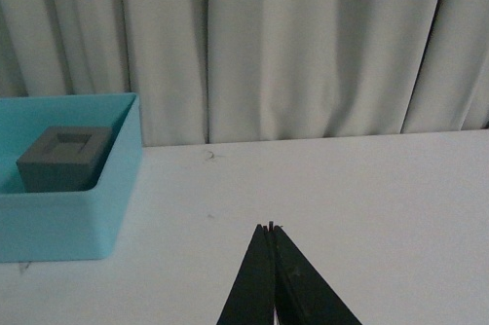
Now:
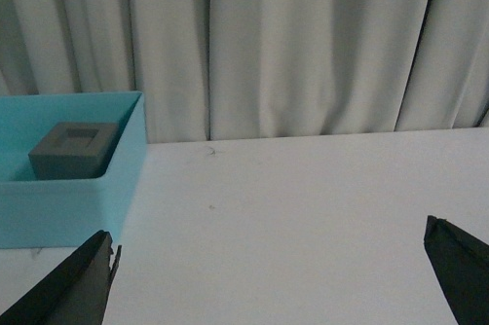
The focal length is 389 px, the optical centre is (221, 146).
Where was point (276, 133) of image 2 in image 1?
[277, 136]
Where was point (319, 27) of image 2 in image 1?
[324, 26]
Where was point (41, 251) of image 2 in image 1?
[29, 265]
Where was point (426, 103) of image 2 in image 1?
[434, 104]
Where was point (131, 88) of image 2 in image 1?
[126, 89]
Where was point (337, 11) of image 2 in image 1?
[342, 8]
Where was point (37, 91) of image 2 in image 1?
[26, 93]
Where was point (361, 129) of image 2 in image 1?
[367, 131]
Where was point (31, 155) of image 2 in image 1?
[19, 162]
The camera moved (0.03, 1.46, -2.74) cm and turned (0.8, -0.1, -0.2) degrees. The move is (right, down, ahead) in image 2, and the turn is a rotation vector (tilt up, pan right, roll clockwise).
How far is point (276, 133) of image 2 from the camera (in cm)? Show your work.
Same point in image 1: (277, 136)
Lens distortion: small
Without the rotation = (277, 136) rotated by (-0.8, 0.1, 0.2) degrees = (278, 142)
Disparity in y = 142 − 133 = 9 px, too small to triangulate
Depth by eye ≈ 68.1 cm
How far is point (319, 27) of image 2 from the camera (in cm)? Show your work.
Same point in image 1: (324, 26)
Lens distortion: small
Without the rotation = (324, 26) rotated by (-0.8, 0.1, 0.2) degrees = (325, 32)
Disparity in x = 325 − 319 = 6 px, too small to triangulate
Depth by eye ≈ 57.0 cm
